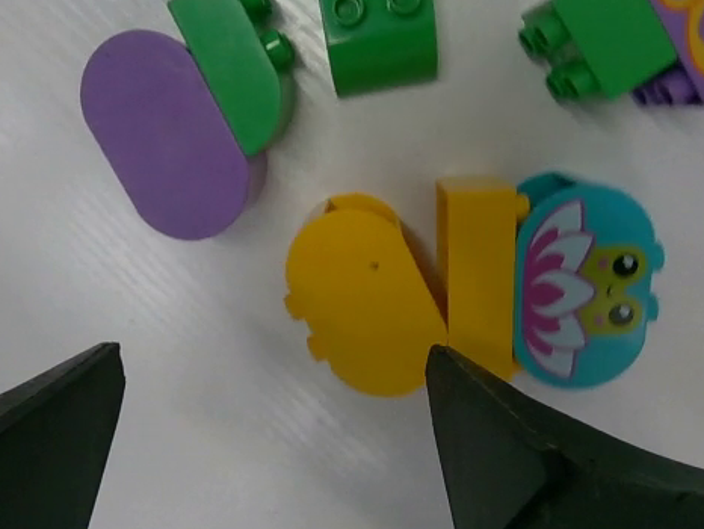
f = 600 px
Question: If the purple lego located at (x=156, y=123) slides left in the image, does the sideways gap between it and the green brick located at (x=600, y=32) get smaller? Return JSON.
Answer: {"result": "no"}

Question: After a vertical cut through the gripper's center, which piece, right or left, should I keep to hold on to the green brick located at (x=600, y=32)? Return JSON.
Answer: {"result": "right"}

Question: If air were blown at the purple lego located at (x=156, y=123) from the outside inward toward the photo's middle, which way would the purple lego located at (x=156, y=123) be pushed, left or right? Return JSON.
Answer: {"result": "right"}

